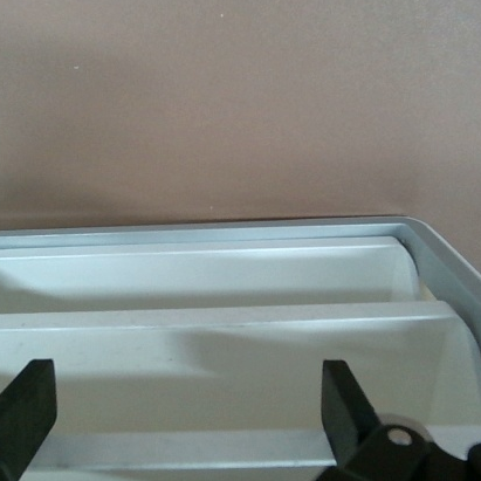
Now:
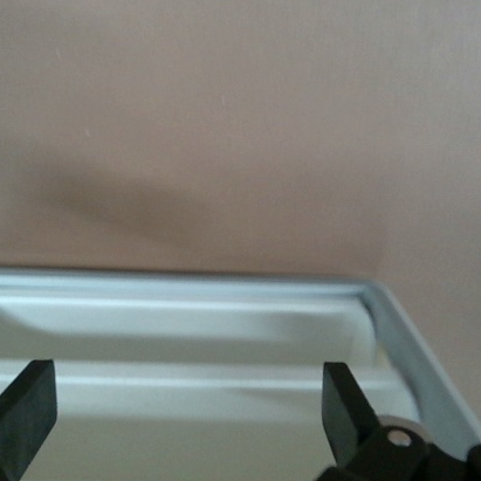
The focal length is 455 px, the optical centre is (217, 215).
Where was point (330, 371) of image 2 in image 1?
on the gripper
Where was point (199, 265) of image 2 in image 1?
[212, 212]
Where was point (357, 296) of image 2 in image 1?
[392, 236]
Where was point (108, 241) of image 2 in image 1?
[111, 192]
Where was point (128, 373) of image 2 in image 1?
[132, 319]
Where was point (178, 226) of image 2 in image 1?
[185, 169]
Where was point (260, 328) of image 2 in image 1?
[284, 276]
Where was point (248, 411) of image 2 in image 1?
[273, 357]
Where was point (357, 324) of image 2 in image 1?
[394, 261]
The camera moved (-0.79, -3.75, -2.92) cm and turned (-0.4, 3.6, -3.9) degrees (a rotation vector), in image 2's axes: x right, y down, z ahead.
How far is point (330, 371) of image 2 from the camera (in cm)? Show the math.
Match in image 1: it moves with the camera, so can't triangulate
Depth by eye ~ 14.2 cm
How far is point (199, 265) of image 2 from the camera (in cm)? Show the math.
Match in image 1: (212, 212)
Lens distortion: small
With the camera's turn undone = (212, 212) rotated by (0.4, -3.6, 3.9) degrees = (184, 208)
Parallax in y = 208 - 265 = -57 px
Pixels from centre = 208 - 215 = -7 px
Depth = (focal length * move down - pixels from centre * move ahead) / parallax = (455 * (-3.75) - (-7) * (-2.92)) / (-57) = (-1706.25 - 20.44) / (-57) = -1726.69 / (-57) = 30.3 cm
